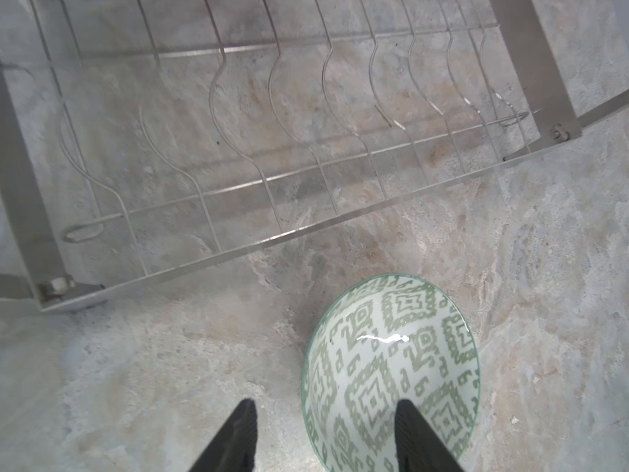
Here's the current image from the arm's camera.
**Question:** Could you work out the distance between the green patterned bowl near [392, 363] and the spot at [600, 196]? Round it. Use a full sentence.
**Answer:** A string stretched from the green patterned bowl near [392, 363] to the spot at [600, 196] would measure 33 centimetres.

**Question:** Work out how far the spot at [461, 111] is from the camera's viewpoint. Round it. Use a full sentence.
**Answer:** The camera is separated from the spot at [461, 111] by 29 centimetres.

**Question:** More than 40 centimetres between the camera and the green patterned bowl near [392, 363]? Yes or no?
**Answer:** No.

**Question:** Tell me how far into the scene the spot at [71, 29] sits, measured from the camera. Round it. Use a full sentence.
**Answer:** In camera coordinates, the spot at [71, 29] has a depth of 21 centimetres.

